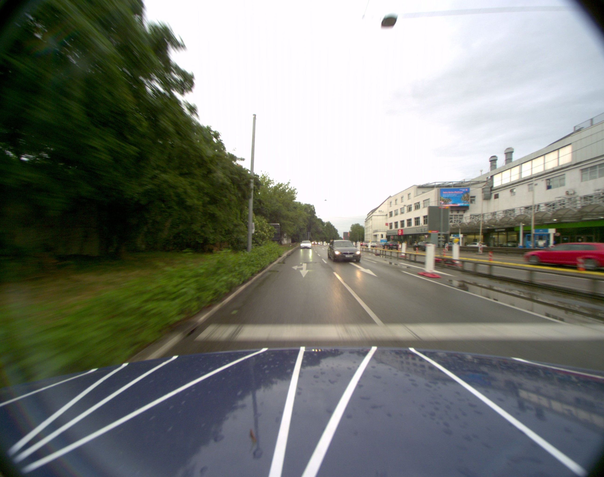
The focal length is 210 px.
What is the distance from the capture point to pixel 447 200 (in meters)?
46.2

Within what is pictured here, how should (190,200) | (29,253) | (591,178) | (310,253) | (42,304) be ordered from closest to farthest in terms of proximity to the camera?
(42,304)
(29,253)
(190,200)
(310,253)
(591,178)

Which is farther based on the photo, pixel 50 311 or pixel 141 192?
pixel 141 192

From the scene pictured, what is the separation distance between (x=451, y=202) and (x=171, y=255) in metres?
53.0

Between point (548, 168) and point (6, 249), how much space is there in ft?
184

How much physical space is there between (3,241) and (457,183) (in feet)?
217

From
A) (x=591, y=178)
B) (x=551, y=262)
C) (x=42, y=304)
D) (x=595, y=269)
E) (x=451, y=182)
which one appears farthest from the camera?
(x=451, y=182)

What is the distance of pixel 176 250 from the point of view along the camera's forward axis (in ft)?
46.5

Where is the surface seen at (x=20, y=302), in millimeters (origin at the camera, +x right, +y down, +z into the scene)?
(-6231, 1360, 4673)

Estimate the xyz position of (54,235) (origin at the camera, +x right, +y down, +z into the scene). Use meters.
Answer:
(-10.75, -0.23, 9.17)

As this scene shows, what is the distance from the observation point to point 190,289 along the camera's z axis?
13.8 ft

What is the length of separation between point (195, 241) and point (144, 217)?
133 inches

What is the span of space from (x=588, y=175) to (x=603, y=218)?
7.97m

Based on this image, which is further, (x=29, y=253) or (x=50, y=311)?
(x=29, y=253)

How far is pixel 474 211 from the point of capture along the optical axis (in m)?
46.4

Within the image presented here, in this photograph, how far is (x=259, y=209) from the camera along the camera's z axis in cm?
2664

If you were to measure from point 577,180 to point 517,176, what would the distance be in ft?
34.7

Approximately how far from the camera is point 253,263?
9.21m

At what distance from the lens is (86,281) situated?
6.66 m

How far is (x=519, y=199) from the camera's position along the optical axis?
38.7m

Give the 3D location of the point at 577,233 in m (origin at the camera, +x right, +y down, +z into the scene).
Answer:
(38.11, -1.04, 29.44)

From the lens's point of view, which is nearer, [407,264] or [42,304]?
[42,304]

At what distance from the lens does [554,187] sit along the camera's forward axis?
3475 cm
